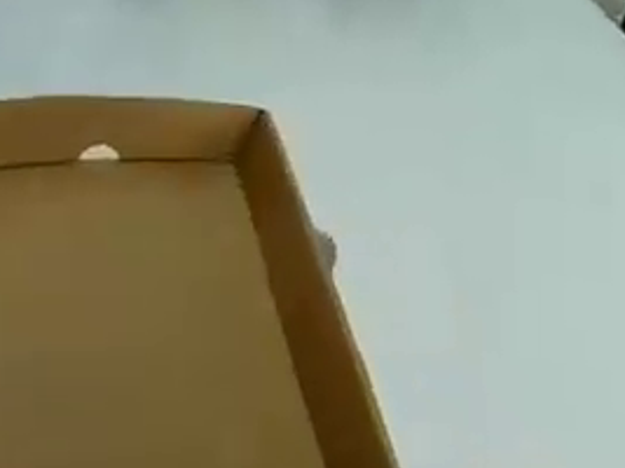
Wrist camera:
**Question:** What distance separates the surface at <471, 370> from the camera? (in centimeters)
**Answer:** 26.8

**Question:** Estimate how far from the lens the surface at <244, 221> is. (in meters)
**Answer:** 0.248

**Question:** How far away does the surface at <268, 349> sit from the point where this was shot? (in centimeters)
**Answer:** 21.0

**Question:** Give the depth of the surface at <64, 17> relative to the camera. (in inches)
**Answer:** 17.7

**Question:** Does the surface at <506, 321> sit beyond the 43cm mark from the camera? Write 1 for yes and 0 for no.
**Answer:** 0

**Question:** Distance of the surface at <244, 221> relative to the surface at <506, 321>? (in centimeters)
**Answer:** 17.2

